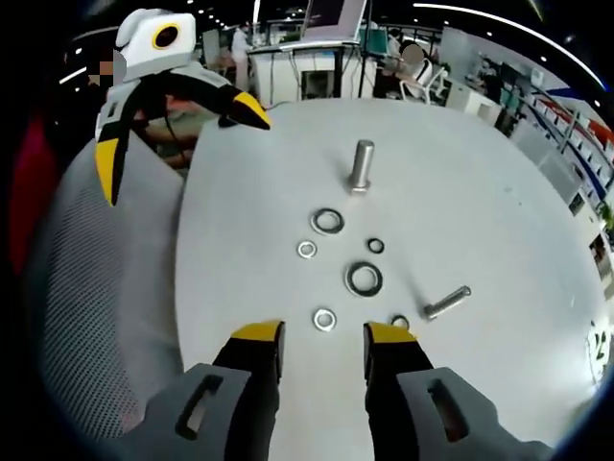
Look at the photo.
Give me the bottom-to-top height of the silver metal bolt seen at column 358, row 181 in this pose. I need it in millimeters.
65 millimeters.

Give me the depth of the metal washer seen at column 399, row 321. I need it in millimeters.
151 millimeters.

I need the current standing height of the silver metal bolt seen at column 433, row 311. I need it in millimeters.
58 millimeters.

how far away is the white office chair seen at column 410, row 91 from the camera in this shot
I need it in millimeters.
1683 millimeters.

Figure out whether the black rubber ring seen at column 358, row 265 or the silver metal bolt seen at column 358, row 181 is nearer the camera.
The black rubber ring.

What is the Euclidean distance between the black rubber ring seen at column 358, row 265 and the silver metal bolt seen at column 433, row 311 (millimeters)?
80 millimeters.

